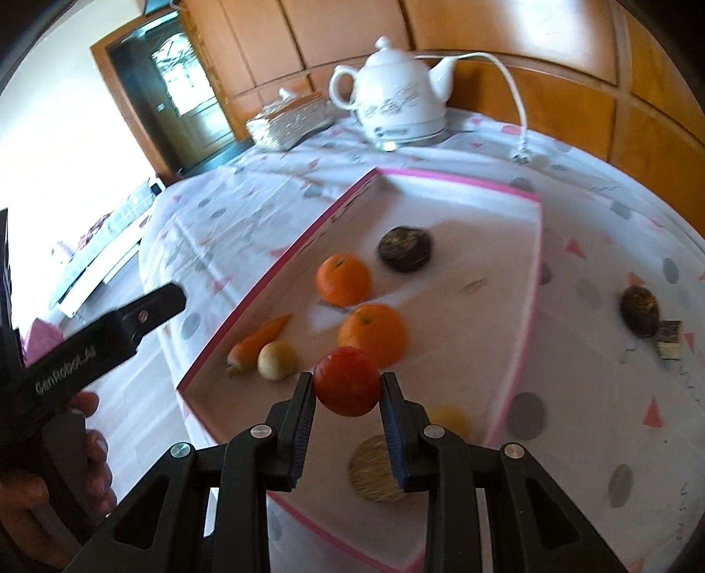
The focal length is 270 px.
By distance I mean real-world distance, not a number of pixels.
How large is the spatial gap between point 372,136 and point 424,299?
1.129 ft

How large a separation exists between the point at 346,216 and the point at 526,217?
0.608ft

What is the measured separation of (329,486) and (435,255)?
192mm

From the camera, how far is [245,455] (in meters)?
0.065

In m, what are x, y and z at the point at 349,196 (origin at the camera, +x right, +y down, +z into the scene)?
(0.003, -0.115, 0.266)

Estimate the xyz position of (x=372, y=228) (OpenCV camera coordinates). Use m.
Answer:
(0.025, -0.078, 0.261)

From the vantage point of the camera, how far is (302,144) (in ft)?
1.710

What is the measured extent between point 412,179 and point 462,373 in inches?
8.44

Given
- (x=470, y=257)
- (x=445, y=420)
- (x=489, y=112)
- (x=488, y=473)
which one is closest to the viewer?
(x=488, y=473)

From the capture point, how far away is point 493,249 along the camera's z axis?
0.678ft

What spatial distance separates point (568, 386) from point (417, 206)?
0.722ft

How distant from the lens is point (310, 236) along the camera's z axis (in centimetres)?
24.0

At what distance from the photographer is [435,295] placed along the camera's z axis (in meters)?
0.196

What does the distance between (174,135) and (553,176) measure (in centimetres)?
443.0

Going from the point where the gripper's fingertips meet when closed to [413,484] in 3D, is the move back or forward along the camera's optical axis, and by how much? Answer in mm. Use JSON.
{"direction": "back", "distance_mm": 66}

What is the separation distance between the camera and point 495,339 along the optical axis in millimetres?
162

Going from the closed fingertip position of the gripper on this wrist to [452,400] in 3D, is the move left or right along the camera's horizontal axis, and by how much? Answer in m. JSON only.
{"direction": "right", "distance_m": 0.062}

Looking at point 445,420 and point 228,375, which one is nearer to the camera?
point 445,420

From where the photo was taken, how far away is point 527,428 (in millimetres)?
126

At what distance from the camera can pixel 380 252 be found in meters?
0.214

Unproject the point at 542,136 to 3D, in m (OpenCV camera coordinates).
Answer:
(0.310, -0.271, 0.282)

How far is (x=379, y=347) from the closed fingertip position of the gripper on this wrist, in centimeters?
3.2

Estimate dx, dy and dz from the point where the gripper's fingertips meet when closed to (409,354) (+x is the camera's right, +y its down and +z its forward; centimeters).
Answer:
(4.0, -0.5, 4.5)

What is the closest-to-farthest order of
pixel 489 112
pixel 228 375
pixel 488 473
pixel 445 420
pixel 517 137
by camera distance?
pixel 488 473 → pixel 445 420 → pixel 228 375 → pixel 517 137 → pixel 489 112

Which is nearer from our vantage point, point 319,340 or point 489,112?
point 319,340

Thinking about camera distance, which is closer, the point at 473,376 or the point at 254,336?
the point at 473,376

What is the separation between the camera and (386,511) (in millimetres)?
119
